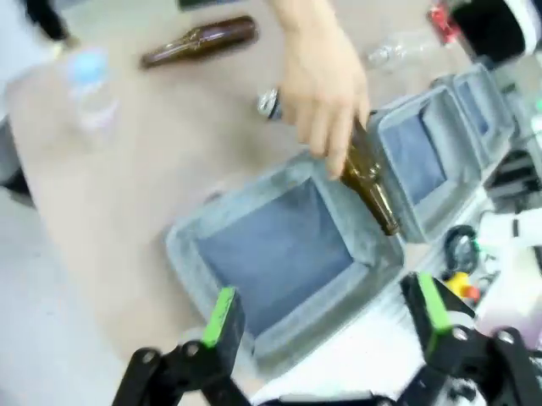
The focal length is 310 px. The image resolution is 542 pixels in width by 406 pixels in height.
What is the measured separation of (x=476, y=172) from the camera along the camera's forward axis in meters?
0.557

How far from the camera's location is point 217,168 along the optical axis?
429mm

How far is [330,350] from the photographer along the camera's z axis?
597 millimetres

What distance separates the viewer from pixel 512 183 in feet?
5.094

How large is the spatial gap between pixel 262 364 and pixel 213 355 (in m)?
0.285

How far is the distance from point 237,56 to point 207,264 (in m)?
0.336

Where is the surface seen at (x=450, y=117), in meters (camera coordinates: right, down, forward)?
(0.380, -0.191, 0.553)

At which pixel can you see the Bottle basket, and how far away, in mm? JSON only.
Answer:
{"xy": [196, 241], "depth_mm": 393}

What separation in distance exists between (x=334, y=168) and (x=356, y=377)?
1.762 feet

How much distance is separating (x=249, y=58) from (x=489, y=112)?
0.741 meters

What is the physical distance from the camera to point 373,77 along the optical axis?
58.0cm

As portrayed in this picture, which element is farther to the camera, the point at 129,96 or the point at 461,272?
the point at 461,272

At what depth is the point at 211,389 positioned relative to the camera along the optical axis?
8.0 centimetres

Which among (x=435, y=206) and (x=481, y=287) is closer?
(x=435, y=206)

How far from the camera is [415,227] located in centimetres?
44.1

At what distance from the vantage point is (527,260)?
0.861 metres

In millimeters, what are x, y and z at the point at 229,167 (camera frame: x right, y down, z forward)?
(-60, -58, 436)

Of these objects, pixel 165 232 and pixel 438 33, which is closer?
pixel 165 232
